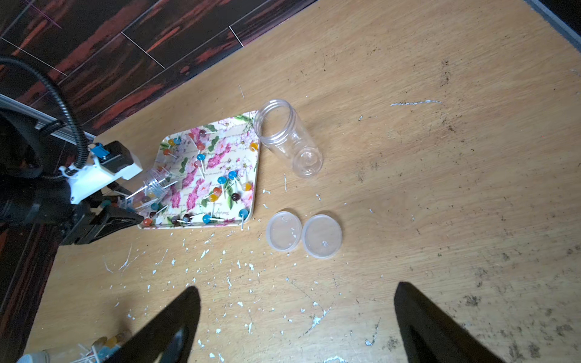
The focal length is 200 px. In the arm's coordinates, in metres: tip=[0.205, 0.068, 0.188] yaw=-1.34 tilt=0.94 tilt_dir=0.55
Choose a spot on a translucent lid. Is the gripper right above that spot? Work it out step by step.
Translucent lid: at (321, 231)
Where the gripper would land: (355, 283)
Offset right in the picture ~ -0.038 m
Offset up in the picture ~ 0.061 m
Picture right, in the arm's axes = (cos(yaw), sin(yaw)) = (cos(-1.34), sin(-1.34)) = (0.229, -0.973)
Picture up, in the arm's axes = (-sin(yaw), cos(yaw)) = (0.973, 0.229)
Move = offset right * picture right + offset up * picture up = -0.038 * (0.229, -0.973) + 0.061 * (0.973, 0.229) = (0.051, 0.051) m
Target = tip + move = (0.205, 0.068) + (0.051, 0.051) = (0.256, 0.119) m
Distance to move = sqrt(0.051**2 + 0.051**2) = 0.072 m
Lined up (within 0.02 m)? 0.072 >= 0.02, so no
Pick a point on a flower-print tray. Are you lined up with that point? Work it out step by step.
Flower-print tray: at (227, 140)
Where the gripper would land: (355, 283)
Offset right in the picture ~ -0.233 m
Offset up in the picture ~ 0.250 m
Picture right, in the arm's axes = (cos(yaw), sin(yaw)) = (cos(-1.34), sin(-1.34)) = (0.229, -0.973)
Picture up, in the arm's axes = (-sin(yaw), cos(yaw)) = (0.973, 0.229)
Move = offset right * picture right + offset up * picture up = -0.233 * (0.229, -0.973) + 0.250 * (0.973, 0.229) = (0.190, 0.284) m
Target = tip + move = (0.205, 0.068) + (0.190, 0.284) = (0.395, 0.352) m
Distance to move = sqrt(0.190**2 + 0.284**2) = 0.342 m
Lined up (within 0.02 m)? 0.342 >= 0.02, so no
